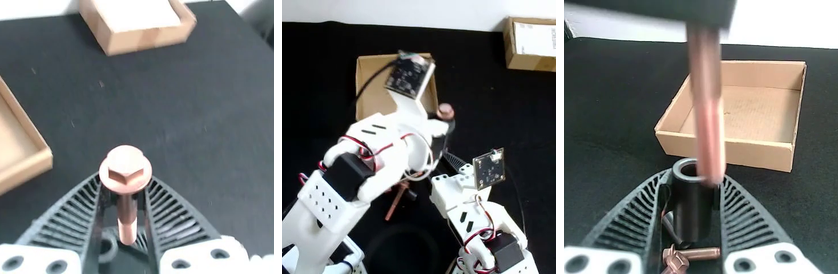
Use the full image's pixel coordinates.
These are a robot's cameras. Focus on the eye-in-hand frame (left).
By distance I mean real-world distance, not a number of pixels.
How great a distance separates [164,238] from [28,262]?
4.0cm

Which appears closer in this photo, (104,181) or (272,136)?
(104,181)

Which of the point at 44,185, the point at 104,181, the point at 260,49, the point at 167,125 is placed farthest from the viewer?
the point at 260,49

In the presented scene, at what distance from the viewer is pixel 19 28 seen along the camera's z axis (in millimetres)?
469

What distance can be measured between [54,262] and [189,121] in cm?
41.0

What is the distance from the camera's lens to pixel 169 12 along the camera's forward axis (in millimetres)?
587

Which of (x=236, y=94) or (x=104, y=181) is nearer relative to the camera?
(x=104, y=181)

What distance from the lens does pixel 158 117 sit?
0.448m

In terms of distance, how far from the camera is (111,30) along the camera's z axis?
0.458 meters

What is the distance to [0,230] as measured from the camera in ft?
1.017

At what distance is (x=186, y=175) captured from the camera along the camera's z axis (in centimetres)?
40.4

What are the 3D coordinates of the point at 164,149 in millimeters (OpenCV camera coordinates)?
(45, 21, 417)

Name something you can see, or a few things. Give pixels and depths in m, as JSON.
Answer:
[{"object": "bolt", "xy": [125, 167], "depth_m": 0.103}]

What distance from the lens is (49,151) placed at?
0.335 m

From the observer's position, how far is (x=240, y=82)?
0.550 metres

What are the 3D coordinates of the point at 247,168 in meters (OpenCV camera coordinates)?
(0.192, 0.055, 0.440)

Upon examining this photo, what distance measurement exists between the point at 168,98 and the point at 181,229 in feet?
1.332

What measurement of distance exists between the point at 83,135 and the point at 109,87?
10.9 centimetres
